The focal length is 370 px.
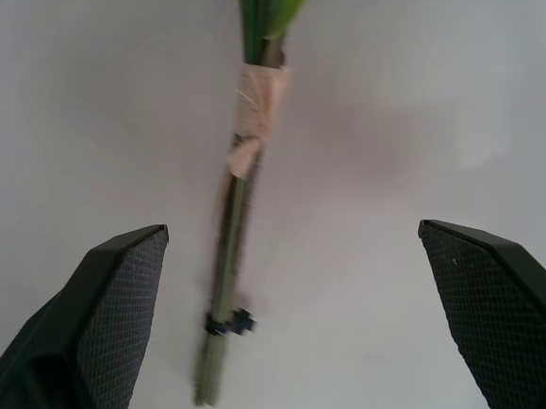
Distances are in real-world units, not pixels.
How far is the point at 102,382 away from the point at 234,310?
86mm

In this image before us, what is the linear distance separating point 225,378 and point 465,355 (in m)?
0.102

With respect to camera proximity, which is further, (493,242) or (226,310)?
(226,310)

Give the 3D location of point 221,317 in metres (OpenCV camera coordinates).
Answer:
(-0.020, 0.044, 0.146)

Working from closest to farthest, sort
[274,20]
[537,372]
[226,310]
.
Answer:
[537,372]
[274,20]
[226,310]

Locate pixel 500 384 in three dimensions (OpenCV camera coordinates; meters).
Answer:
(0.043, 0.034, 0.071)

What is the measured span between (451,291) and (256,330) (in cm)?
8.7

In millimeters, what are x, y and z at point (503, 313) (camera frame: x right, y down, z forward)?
(43, 20, 70)

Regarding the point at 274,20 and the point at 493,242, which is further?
the point at 274,20

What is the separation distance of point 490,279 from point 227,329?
0.332 feet

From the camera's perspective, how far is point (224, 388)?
0.155 metres

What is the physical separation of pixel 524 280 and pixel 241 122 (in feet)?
0.266

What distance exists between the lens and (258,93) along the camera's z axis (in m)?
0.105

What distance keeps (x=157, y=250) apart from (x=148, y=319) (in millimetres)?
17

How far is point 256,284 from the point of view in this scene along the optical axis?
0.147m

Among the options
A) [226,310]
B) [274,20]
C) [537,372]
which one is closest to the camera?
[537,372]

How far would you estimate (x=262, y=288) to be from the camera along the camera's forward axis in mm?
147

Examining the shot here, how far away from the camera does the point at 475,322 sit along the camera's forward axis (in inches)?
3.10

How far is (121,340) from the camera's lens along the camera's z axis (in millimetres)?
71

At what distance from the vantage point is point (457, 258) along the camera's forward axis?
0.086 metres

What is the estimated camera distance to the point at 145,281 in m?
0.085

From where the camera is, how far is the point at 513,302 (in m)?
0.067

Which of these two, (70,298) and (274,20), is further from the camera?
(274,20)
